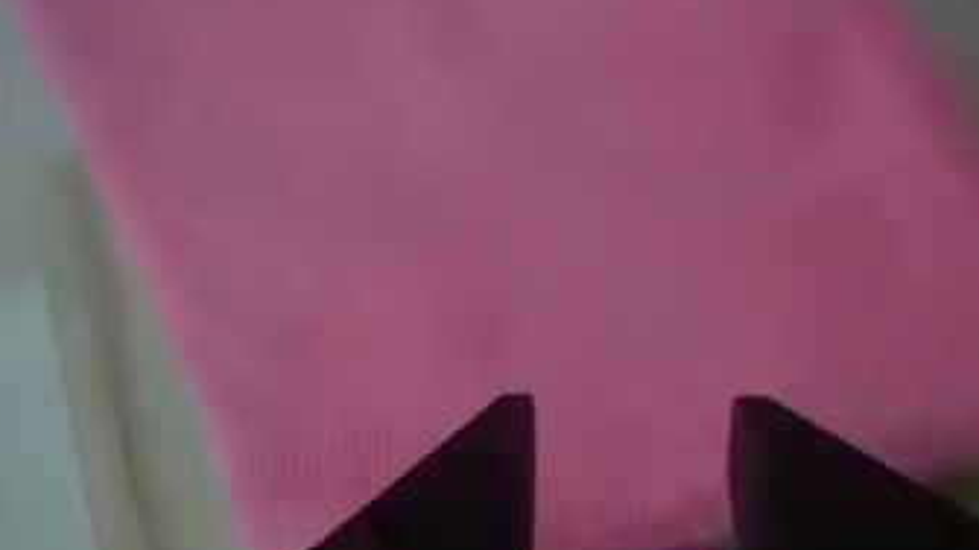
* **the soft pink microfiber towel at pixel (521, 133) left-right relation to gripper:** Left.
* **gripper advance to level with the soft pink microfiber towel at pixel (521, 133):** 7.2 centimeters.
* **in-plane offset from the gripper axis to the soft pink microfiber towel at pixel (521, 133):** Left 1.8 centimeters and up 2.3 centimeters.
